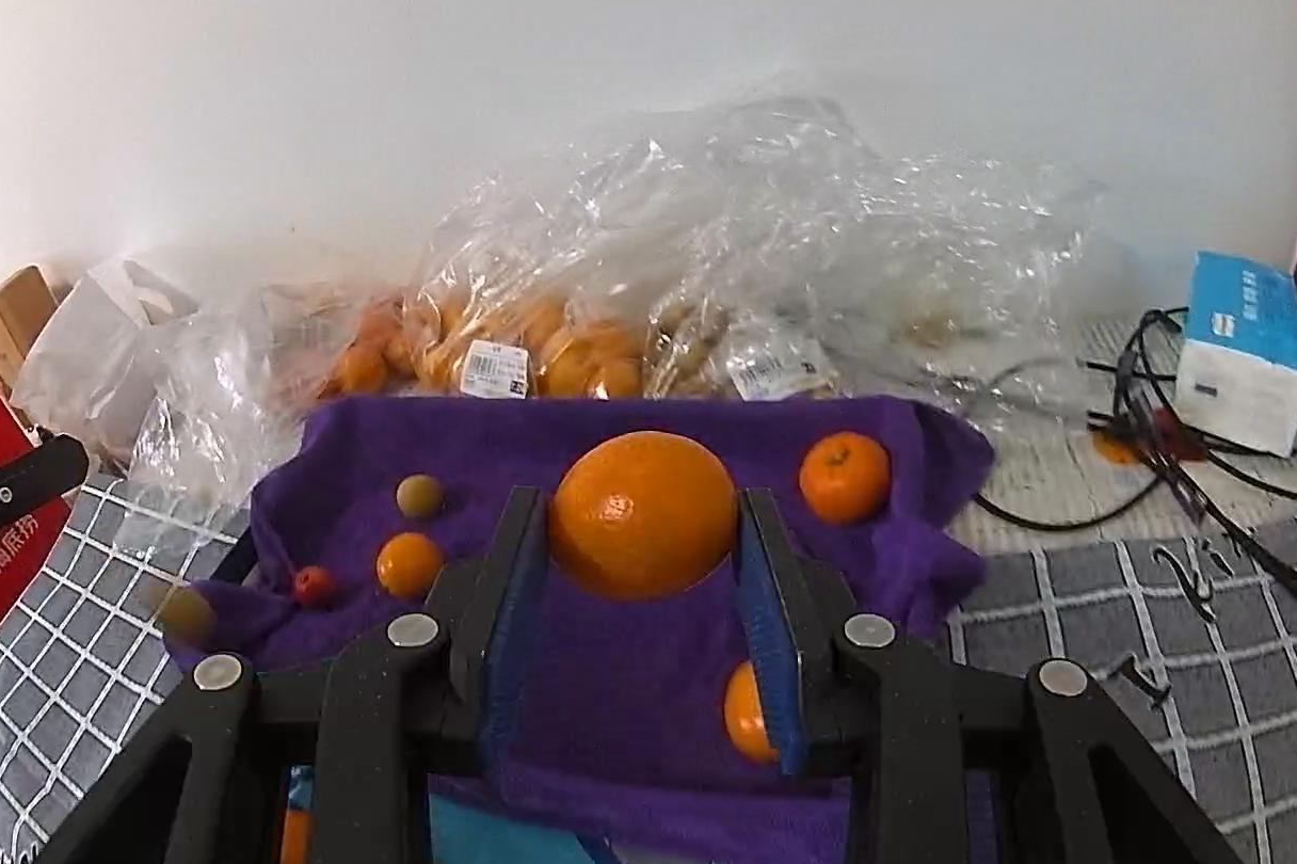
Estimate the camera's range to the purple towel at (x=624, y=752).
21.0 centimeters
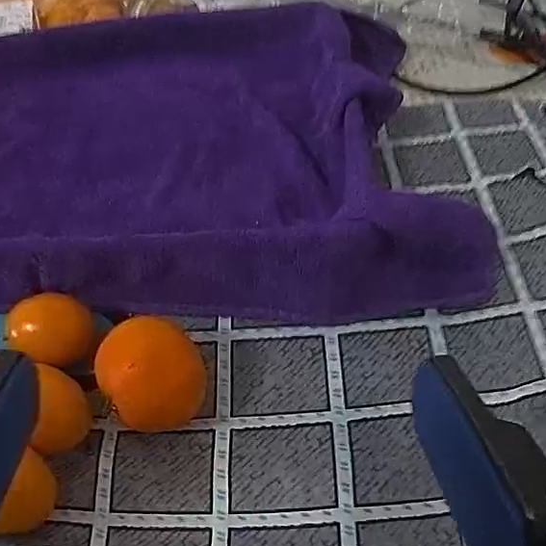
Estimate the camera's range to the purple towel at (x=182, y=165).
31.0 centimeters
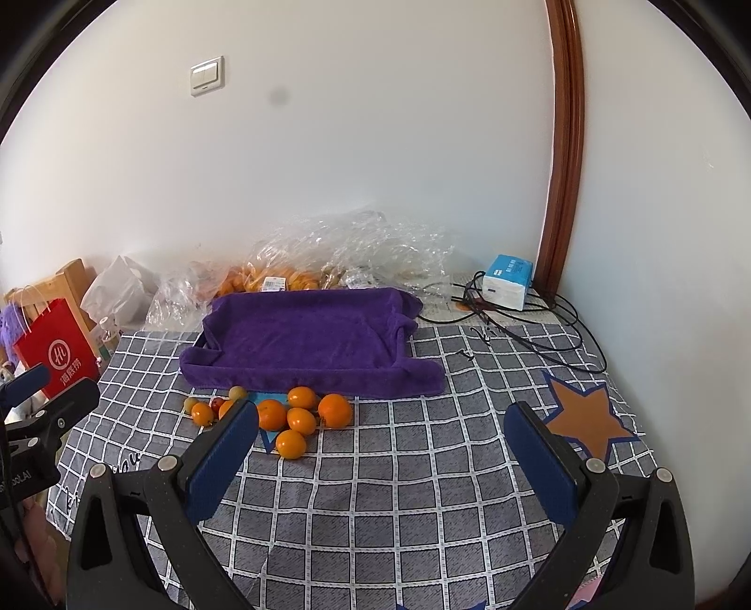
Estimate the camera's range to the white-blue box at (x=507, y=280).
51.5 centimeters
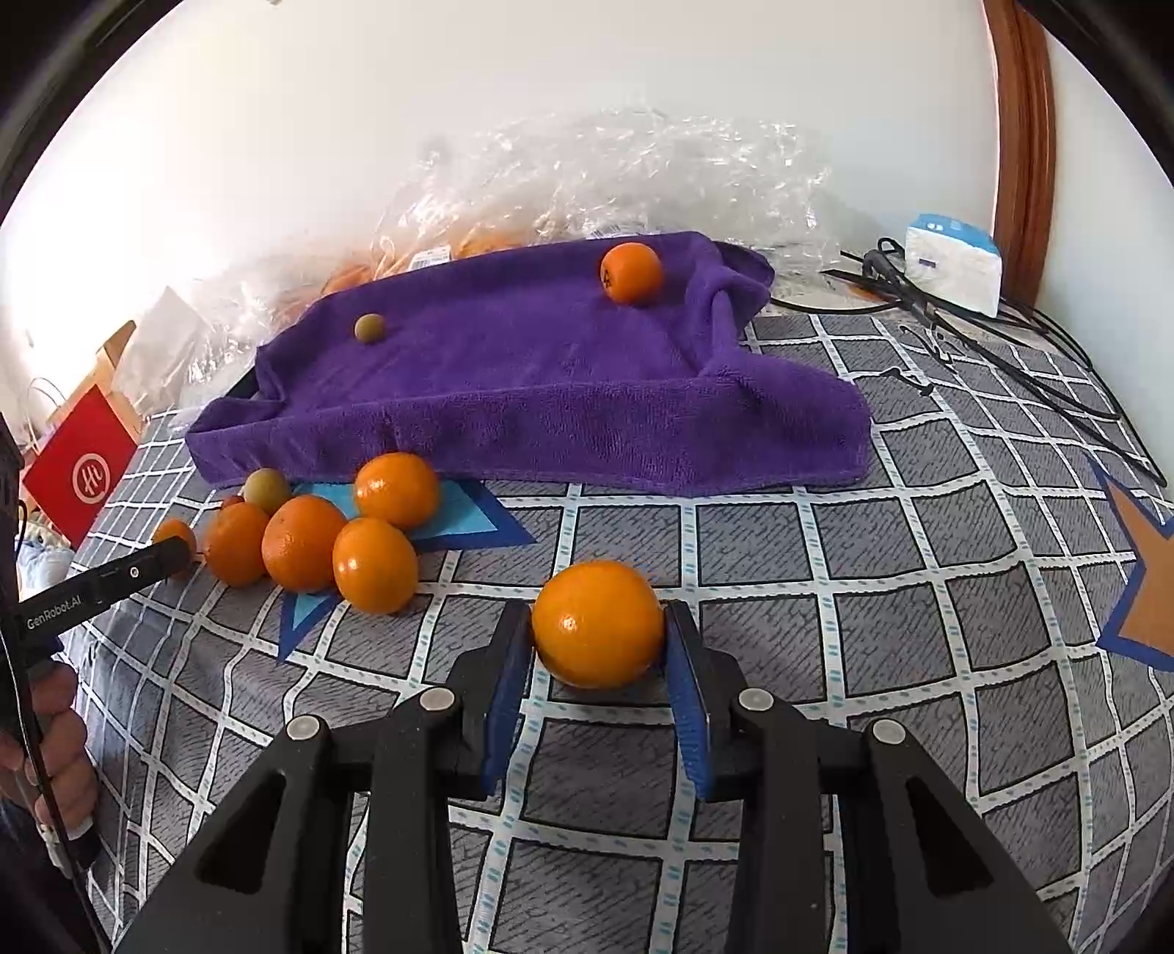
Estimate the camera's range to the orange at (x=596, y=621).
10.0 centimeters
